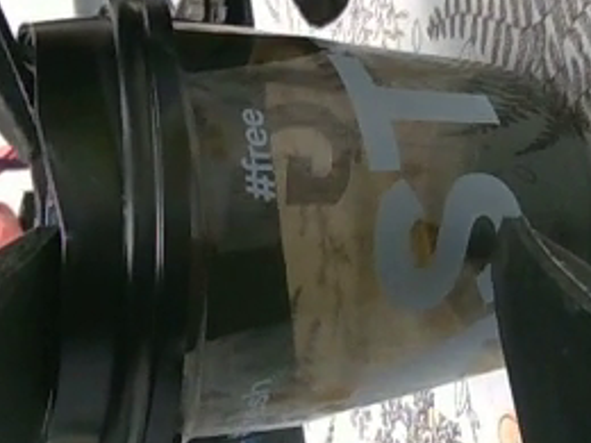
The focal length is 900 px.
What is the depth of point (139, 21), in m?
0.155
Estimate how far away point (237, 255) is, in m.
0.143
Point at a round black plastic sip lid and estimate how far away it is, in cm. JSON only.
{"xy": [112, 101], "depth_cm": 14.5}
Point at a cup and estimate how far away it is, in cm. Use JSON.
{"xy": [282, 207], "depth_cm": 14.7}
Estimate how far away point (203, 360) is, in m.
0.142
